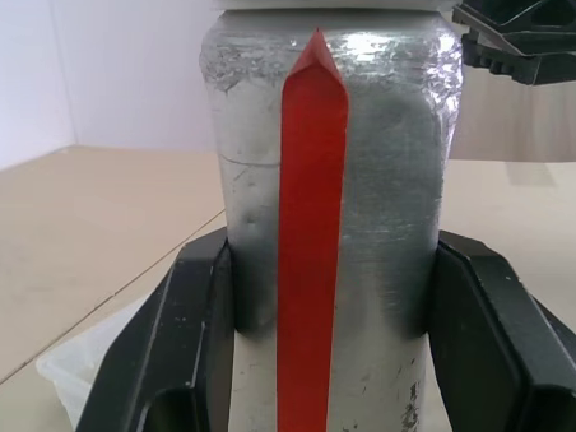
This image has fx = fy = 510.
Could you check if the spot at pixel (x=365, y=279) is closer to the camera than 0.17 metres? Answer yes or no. yes
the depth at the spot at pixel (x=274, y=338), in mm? around 84 millimetres
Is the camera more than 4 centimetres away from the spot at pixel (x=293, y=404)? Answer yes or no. yes
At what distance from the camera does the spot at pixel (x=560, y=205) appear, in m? around 0.481 metres
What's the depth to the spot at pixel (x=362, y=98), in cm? around 6.9 centimetres
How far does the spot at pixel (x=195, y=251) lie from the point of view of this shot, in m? around 0.084 metres
